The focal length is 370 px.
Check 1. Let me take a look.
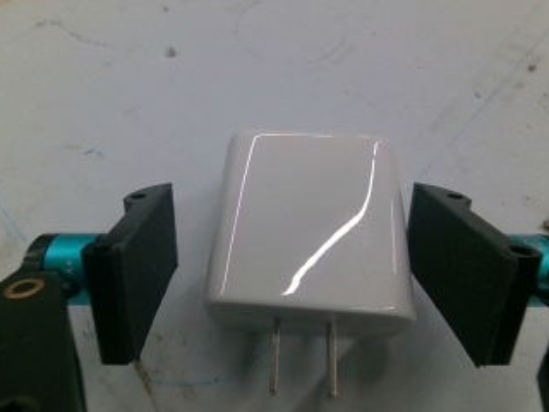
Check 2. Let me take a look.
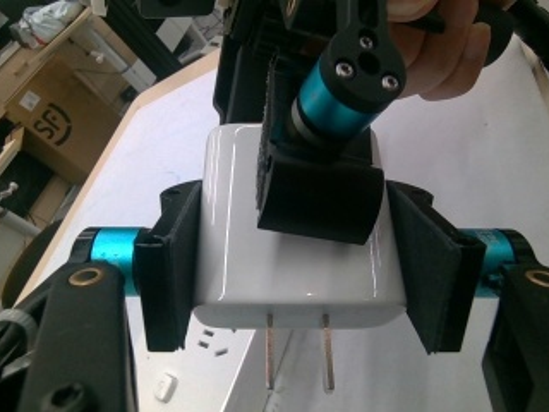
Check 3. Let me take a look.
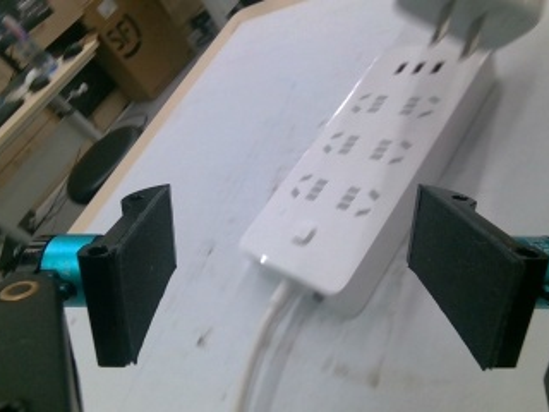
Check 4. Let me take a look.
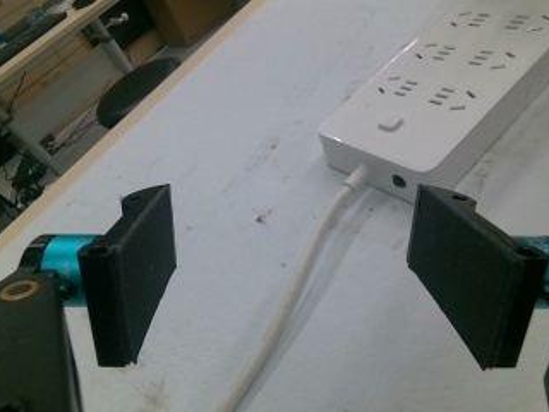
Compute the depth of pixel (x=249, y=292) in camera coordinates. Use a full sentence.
The range from the camera to pixel (x=249, y=292) is 22.2 cm.
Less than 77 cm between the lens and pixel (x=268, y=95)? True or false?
true
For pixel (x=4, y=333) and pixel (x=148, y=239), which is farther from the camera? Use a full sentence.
Of pixel (x=4, y=333) and pixel (x=148, y=239), the camera is farther from pixel (x=148, y=239).
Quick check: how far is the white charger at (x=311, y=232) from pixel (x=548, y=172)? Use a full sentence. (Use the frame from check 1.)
The distance of the white charger at (x=311, y=232) from pixel (x=548, y=172) is about 9.6 cm.
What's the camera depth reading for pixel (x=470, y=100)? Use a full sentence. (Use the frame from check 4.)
The image puts pixel (x=470, y=100) at a depth of 22.1 cm.
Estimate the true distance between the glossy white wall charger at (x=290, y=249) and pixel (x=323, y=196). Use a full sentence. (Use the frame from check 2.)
Measured in 3D, the distance from the glossy white wall charger at (x=290, y=249) to pixel (x=323, y=196) is 1.4 cm.
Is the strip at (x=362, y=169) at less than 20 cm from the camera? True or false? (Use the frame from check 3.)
false
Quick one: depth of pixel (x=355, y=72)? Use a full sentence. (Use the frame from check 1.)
Seen from the camera, pixel (x=355, y=72) lies at a depth of 15.4 cm.
